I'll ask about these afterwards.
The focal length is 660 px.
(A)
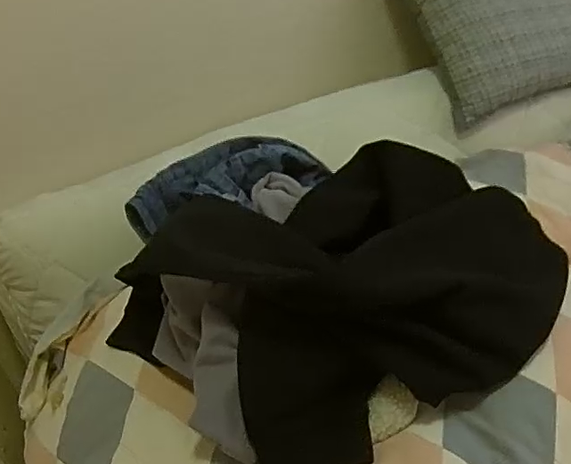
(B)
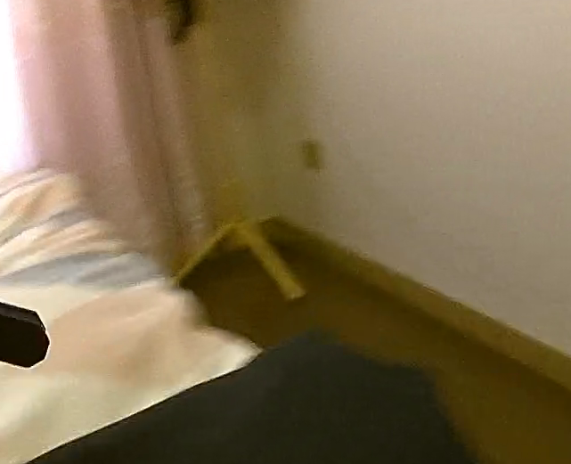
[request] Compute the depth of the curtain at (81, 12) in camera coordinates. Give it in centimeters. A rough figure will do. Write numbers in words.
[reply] One hundred sixty-three centimetres.
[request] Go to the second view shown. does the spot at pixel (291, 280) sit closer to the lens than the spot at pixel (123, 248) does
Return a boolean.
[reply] False
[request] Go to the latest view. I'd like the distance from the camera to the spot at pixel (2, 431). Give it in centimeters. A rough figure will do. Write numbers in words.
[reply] Thirty-five centimetres.
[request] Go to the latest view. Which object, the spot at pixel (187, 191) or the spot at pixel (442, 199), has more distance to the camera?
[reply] The spot at pixel (187, 191).
